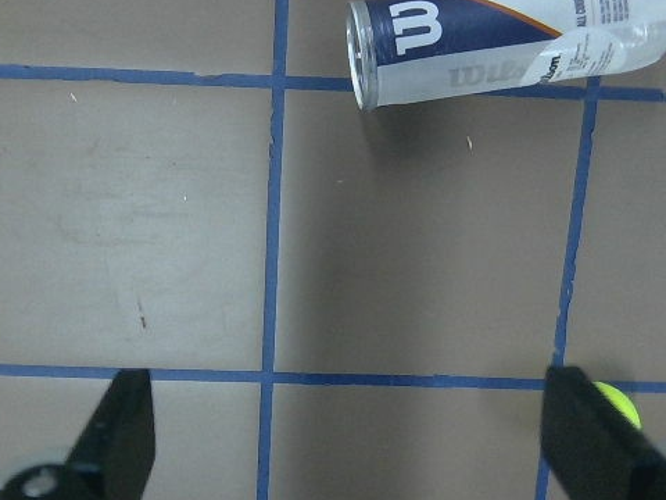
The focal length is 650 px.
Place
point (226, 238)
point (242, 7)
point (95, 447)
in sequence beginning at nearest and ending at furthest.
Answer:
point (95, 447)
point (242, 7)
point (226, 238)

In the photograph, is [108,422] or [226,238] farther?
[226,238]

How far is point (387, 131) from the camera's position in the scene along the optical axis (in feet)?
1.645

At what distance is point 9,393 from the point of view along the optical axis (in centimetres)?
53.1

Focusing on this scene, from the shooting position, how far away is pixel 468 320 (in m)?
0.541

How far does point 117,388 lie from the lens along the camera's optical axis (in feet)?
0.436

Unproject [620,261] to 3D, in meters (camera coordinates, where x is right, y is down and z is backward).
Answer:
(0.232, 0.009, -0.537)

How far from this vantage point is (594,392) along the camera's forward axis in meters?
0.133

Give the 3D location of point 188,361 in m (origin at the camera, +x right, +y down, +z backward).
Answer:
(-0.120, 0.092, -0.534)

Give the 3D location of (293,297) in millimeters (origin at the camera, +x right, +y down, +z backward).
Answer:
(-32, 39, -527)

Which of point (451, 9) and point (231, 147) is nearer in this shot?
point (451, 9)

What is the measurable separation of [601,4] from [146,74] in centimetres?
31.9

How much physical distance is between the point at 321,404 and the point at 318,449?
0.041 meters

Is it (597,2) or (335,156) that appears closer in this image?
(597,2)

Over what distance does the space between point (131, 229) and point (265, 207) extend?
108 mm

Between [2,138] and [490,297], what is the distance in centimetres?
40.5

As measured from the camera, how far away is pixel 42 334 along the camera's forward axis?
521 millimetres

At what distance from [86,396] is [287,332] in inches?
6.94

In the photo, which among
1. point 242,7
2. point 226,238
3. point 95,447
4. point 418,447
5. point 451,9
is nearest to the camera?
point 95,447

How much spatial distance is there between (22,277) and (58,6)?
21.2cm

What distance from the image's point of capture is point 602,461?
11.9 cm

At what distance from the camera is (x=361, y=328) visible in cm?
53.7

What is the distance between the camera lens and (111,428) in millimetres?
116
